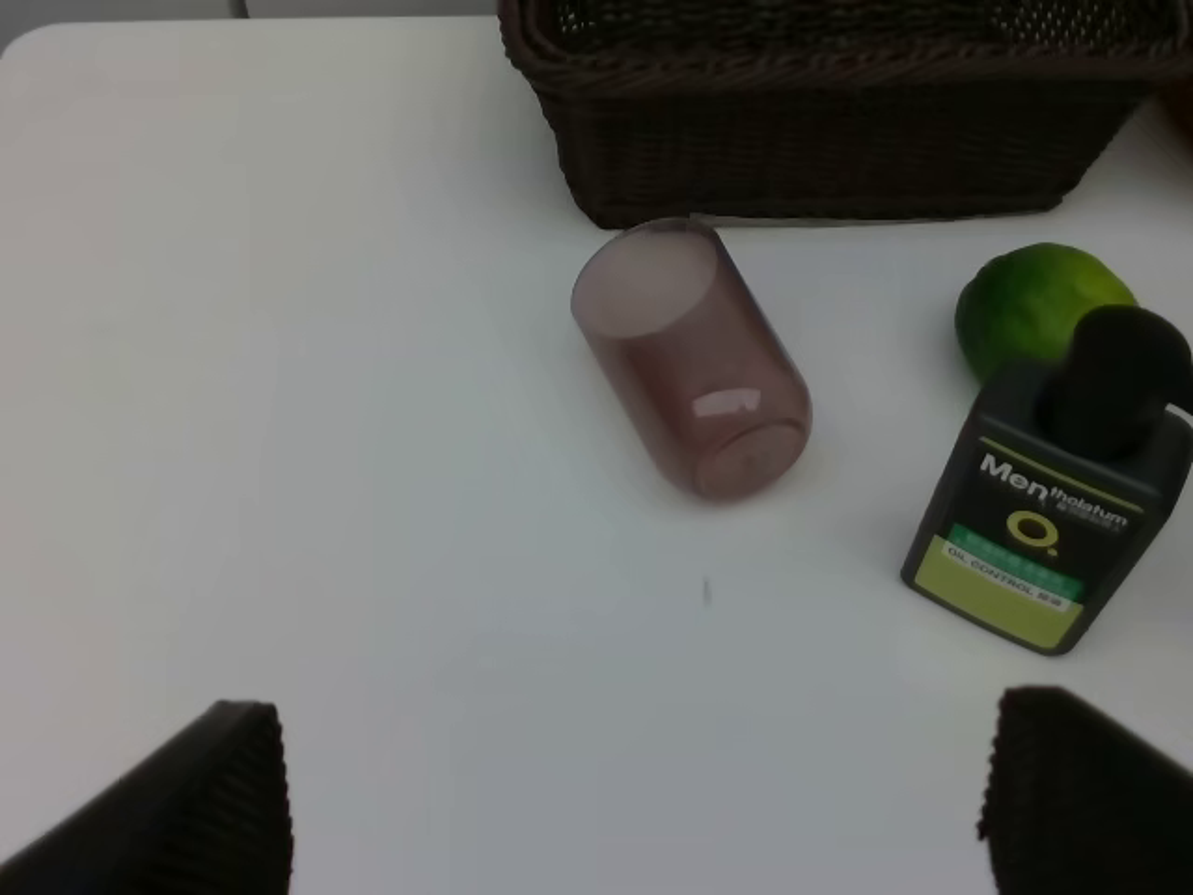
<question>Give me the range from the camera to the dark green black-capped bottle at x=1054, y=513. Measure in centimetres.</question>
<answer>34 cm</answer>
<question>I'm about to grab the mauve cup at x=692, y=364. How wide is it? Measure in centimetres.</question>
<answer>6 cm</answer>
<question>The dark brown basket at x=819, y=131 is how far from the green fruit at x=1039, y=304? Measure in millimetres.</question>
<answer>117 mm</answer>
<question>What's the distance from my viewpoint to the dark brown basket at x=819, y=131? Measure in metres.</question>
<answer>0.48 m</answer>
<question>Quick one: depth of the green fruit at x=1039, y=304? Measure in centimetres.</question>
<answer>44 cm</answer>
